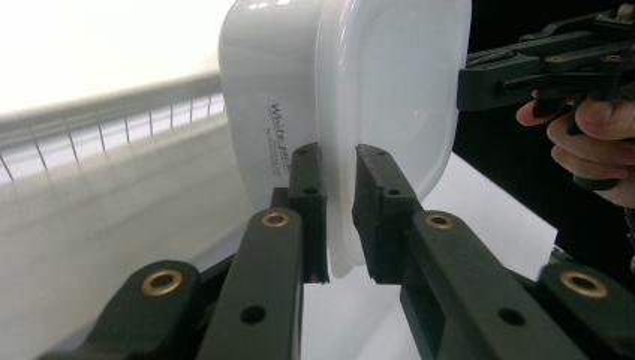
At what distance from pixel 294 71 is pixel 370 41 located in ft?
0.113

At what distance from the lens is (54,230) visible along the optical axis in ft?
0.881

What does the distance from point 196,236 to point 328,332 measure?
154 millimetres

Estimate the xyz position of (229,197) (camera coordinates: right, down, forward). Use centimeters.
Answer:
(-9.3, 1.9, 35.0)

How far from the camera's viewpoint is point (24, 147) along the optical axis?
30.9 centimetres

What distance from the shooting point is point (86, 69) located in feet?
1.275

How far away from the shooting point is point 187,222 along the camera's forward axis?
1.029 ft

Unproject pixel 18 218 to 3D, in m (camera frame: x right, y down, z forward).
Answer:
(-0.245, 0.032, 0.265)

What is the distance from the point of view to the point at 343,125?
0.123 meters

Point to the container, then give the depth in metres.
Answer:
(336, 96), 0.117 metres

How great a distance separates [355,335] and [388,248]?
0.261 meters

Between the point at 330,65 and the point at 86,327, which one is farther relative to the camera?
the point at 86,327

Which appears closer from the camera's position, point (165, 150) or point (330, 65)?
point (330, 65)

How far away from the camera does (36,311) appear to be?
23.0 centimetres

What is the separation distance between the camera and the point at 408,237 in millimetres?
80

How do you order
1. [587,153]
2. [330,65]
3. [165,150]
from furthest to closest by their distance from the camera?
[165,150], [587,153], [330,65]

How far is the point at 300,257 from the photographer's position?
0.064 metres

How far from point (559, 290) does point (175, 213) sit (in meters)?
0.315
